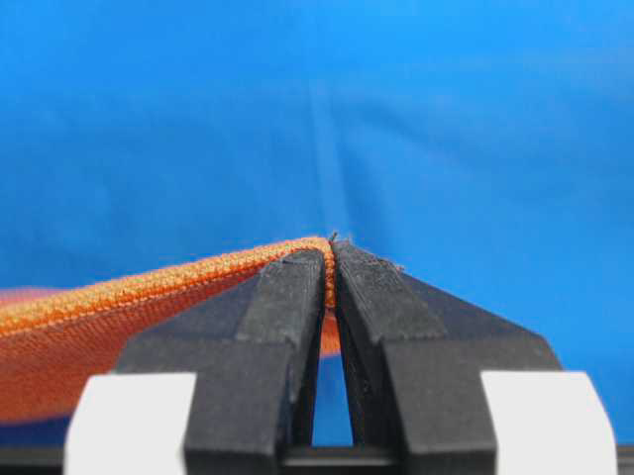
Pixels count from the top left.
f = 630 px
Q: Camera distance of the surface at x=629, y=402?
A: 26 centimetres
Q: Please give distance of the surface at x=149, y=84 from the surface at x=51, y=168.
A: 7 centimetres
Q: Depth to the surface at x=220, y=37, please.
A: 35 centimetres
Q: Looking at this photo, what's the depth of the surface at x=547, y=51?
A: 35 centimetres
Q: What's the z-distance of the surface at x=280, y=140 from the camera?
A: 32 centimetres
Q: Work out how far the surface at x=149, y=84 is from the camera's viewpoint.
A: 33 centimetres
